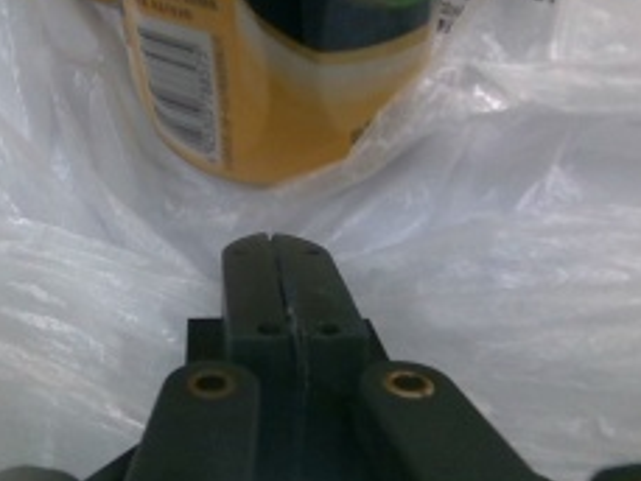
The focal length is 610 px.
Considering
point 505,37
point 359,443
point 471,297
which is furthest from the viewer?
point 505,37

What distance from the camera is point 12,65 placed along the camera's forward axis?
5.26 inches

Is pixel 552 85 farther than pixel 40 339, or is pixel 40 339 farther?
pixel 552 85

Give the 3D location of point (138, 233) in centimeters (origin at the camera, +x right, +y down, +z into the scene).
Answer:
(-3.7, -0.1, 11.9)

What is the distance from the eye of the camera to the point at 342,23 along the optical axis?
0.288 ft

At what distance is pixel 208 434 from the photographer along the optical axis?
0.062 m

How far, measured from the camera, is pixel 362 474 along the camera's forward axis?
76 millimetres

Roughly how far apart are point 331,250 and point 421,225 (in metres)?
0.018

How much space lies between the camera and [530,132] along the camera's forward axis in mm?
133

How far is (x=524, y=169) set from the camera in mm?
131

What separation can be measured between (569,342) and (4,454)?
0.315ft

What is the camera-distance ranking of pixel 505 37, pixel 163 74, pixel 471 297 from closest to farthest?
pixel 163 74, pixel 471 297, pixel 505 37

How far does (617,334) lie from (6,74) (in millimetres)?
136

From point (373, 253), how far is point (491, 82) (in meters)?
0.046

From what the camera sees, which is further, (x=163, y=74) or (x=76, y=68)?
(x=76, y=68)

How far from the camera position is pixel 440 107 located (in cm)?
13.1

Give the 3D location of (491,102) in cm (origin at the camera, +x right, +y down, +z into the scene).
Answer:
(3.4, -2.8, 13.3)

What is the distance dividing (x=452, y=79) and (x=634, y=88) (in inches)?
1.48

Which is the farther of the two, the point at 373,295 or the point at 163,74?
the point at 373,295

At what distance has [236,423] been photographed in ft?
0.210

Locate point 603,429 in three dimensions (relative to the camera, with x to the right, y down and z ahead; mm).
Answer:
(44, 30, 105)

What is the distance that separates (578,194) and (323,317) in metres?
0.070

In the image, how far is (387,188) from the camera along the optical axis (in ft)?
0.417
